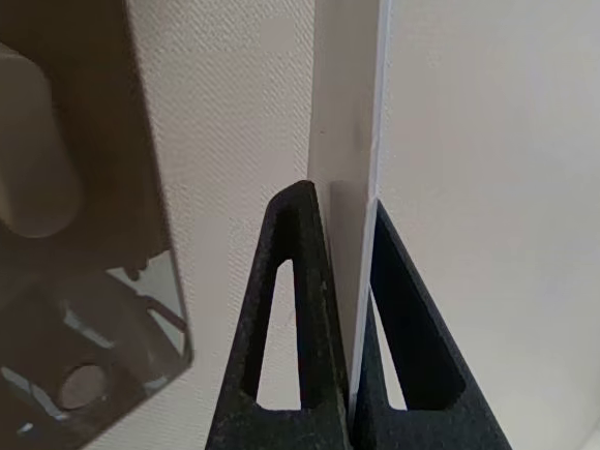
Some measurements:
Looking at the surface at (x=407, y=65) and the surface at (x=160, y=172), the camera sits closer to the surface at (x=160, y=172).
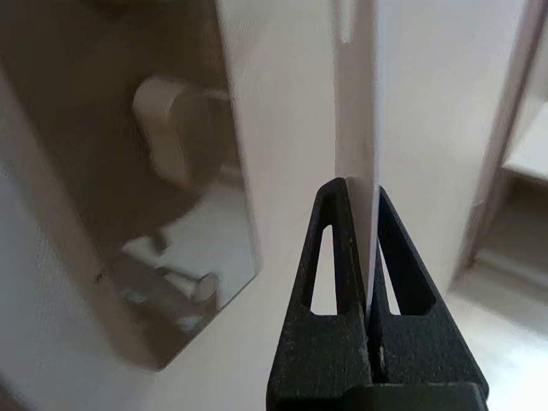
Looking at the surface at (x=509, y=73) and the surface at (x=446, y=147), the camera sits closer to the surface at (x=446, y=147).
